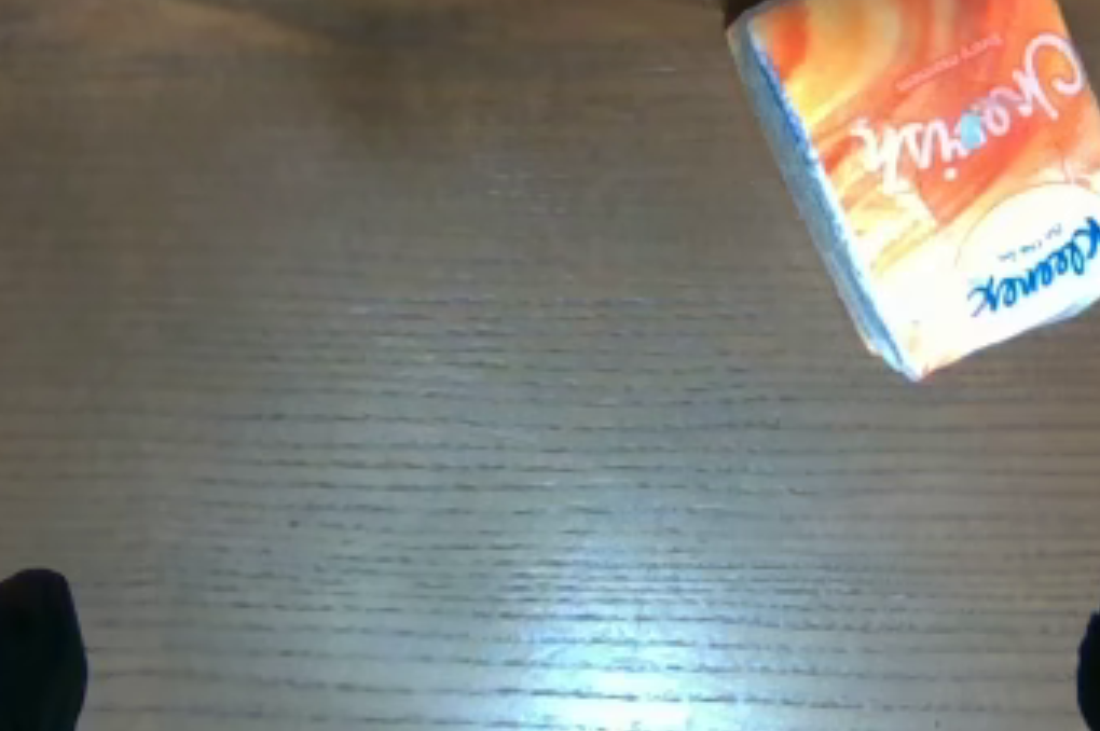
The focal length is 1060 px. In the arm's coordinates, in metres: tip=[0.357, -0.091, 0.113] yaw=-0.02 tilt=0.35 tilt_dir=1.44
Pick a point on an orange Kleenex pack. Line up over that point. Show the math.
Orange Kleenex pack: at (978, 215)
Going straight down, the gripper lands at: (554, 363)
Offset right in the image: about 0.073 m
Offset up in the image: about 0.033 m
Image right, in the arm's axes = (cos(yaw), sin(yaw)) = (cos(-0.02), sin(-0.02)) = (1.000, -0.020)
Image up, in the arm's axes = (-sin(yaw), cos(yaw)) = (0.020, 1.000)
Move = offset right * image right + offset up * image up = 0.073 * (1.000, -0.020) + 0.033 * (0.020, 1.000) = (0.074, 0.032) m
Target = tip + move = (0.357, -0.091) + (0.074, 0.032) = (0.431, -0.059) m
Length of the move = sqrt(0.074^2 + 0.032^2) = 0.081 m
Lined up already (within 0.02 m)? 0.081 >= 0.02, so no
